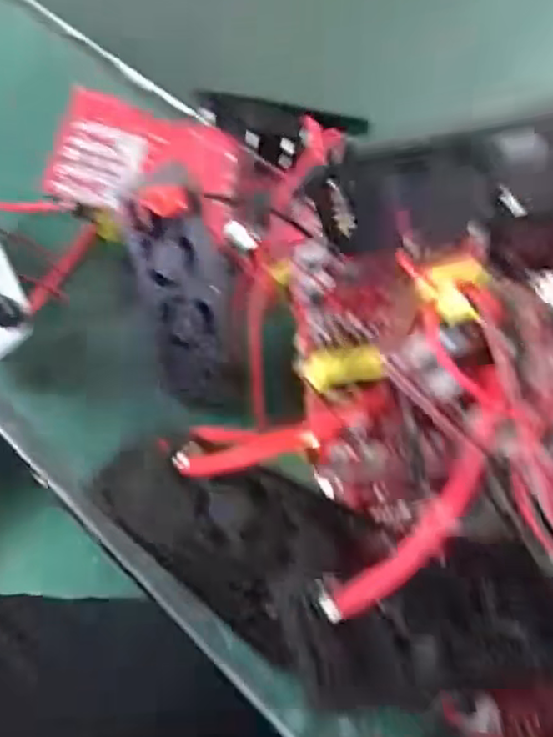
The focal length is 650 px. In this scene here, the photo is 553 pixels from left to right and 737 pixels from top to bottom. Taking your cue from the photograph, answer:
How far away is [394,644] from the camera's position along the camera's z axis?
275 mm

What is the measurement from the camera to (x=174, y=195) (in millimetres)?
370

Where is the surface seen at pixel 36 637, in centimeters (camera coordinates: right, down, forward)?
(-19.3, 20.5, 50.8)

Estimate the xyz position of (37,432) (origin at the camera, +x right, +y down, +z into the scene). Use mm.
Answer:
(-154, 37, 397)

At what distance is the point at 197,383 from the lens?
0.401 meters

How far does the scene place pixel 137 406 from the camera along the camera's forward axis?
40.0 cm

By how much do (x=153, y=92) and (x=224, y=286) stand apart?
23.8cm

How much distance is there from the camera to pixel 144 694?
1.685ft

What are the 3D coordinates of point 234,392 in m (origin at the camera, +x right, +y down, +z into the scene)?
(-0.030, 0.011, 0.396)

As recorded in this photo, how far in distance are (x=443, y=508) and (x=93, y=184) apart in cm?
29.5

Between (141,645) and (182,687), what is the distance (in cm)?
4.4

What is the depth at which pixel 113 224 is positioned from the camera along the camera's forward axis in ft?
1.404

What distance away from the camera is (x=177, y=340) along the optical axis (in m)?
0.402

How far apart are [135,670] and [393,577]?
338 mm

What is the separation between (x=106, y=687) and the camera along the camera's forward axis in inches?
20.02

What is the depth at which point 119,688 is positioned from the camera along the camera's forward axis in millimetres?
512

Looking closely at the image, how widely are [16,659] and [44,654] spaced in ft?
0.071

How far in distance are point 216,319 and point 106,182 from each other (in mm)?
126
